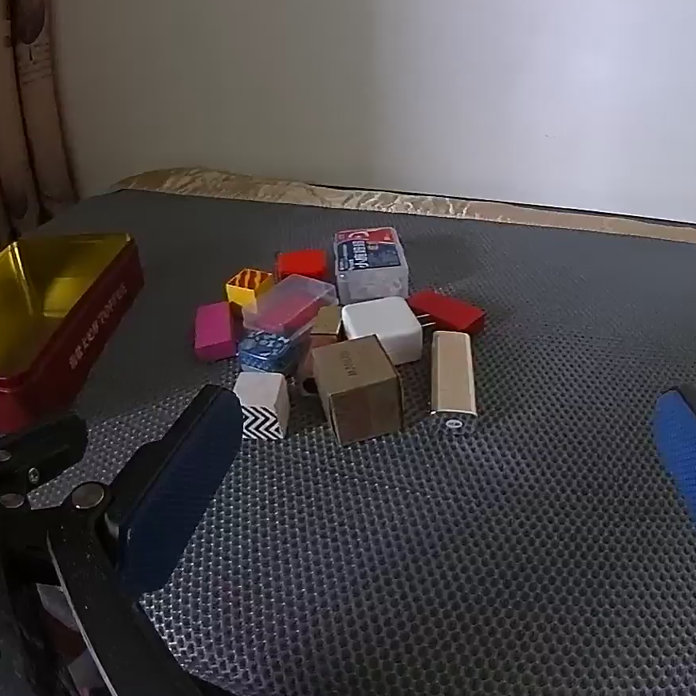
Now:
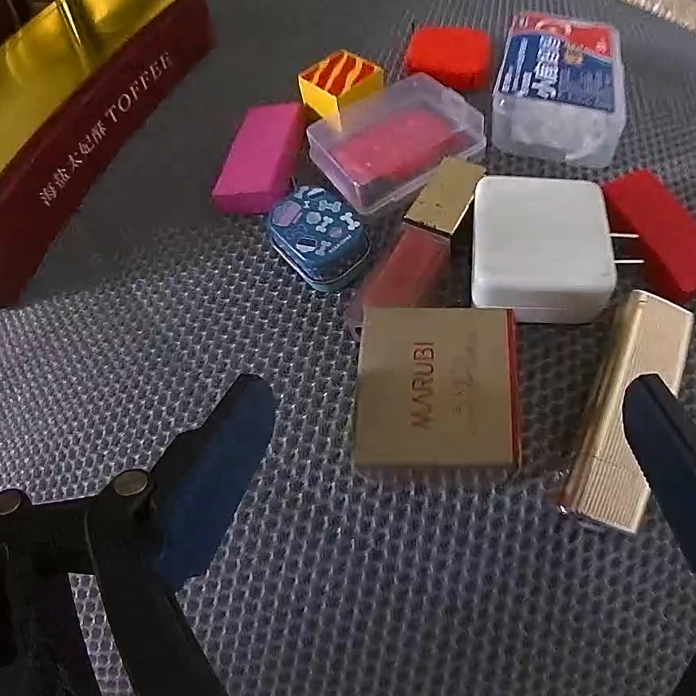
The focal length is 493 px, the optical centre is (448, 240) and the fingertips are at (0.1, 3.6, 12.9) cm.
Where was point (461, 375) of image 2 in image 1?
[363, 356]
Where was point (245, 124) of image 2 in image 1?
[198, 315]
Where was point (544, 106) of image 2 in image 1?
[364, 272]
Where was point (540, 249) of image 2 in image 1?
[381, 324]
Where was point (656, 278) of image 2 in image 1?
[445, 327]
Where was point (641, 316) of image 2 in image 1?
[441, 340]
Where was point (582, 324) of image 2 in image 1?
[416, 361]
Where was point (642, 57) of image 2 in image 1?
[413, 238]
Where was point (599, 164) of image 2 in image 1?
[401, 293]
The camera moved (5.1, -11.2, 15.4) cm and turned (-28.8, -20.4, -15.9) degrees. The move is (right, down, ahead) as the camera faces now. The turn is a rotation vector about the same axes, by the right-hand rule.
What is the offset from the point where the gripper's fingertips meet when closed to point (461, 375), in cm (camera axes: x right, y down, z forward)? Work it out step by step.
In image 1: (363, 356)
Lens distortion: small
Without the rotation = (363, 356) rotated by (28.8, 20.4, 15.9) degrees = (549, 100)
Parallax in y = 100 - 375 = -275 px
Pixels from centre = 100 - 240 = -140 px
Depth = (focal length * move down - pixels from centre * move ahead) / parallax = (493 * (-11.2) - (-140) * 15.4) / (-275) = (-5521.6 - (-2156)) / (-275) = -3365.6 / (-275) = 12.2 cm
Right of the camera = (x - centre x) * depth / focal length = (461 - 448) * 12.2 / 493 = 0.3 cm
Down from the camera = (y - centre y) * depth / focal length = (375 - 240) * 12.2 / 493 = 3.3 cm
From the fingertips = (right, down, depth) - fingertips = (0.3, 3.3, 12.2) - (0.1, 3.6, 12.9) = (0.2, -0.3, -0.7) cm
Between the fingers? yes
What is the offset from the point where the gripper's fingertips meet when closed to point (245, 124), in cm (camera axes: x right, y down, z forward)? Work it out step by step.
In image 1: (198, 315)
Lens distortion: too large to triangulate
Estimated depth ~ 22.9 cm
Right of the camera ~ -10.3 cm
Down from the camera ~ -5.9 cm
From the fingertips = (right, down, depth) - fingertips = (-10.3, -5.9, 22.9) - (0.1, 3.6, 12.9) = (-10.4, -9.5, 10.0) cm
Between the fingers? no
